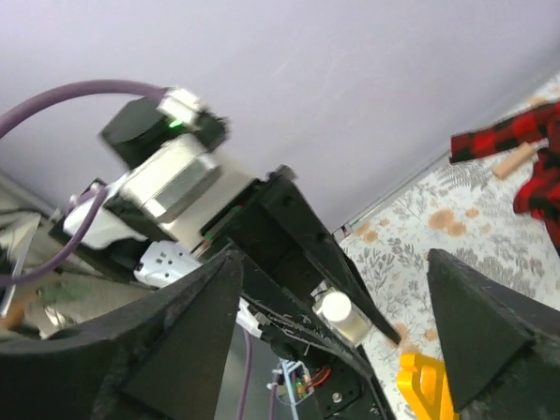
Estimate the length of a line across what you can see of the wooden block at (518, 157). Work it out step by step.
True span ≈ 7.7 cm
Edge pixels: (496, 175), (532, 146)
Apparent span = sqrt((532 - 496)^2 + (175 - 146)^2) = 46 px
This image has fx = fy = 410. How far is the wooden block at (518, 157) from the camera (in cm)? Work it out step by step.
Depth = focal length * true span / apparent span = 410 * 7.7 / 46 = 68.6 cm
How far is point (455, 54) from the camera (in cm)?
79.6
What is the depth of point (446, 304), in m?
0.126
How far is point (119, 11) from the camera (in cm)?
60.4
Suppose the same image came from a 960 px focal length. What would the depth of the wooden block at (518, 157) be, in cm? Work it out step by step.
Depth = focal length * true span / apparent span = 960 * 7.7 / 46 = 160.7 cm
